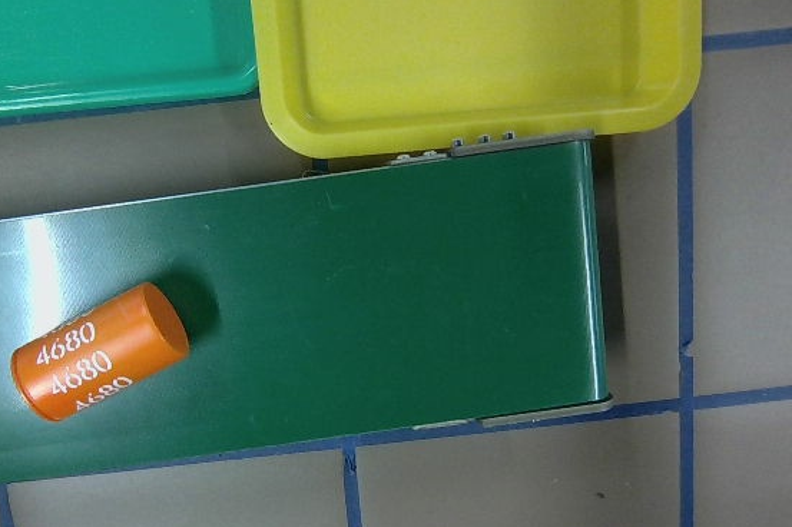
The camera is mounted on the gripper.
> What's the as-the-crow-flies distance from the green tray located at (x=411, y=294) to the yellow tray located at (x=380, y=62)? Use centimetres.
Best guess: 15.5 centimetres.
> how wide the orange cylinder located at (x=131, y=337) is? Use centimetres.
Approximately 4.5 centimetres.
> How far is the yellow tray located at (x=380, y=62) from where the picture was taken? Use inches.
It's 16.6 inches away.
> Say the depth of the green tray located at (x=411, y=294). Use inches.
The green tray located at (x=411, y=294) sits about 14.9 inches away.
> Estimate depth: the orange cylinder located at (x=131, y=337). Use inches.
It's about 13.9 inches away.
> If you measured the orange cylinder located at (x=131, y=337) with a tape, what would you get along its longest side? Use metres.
It measures roughly 0.093 metres.
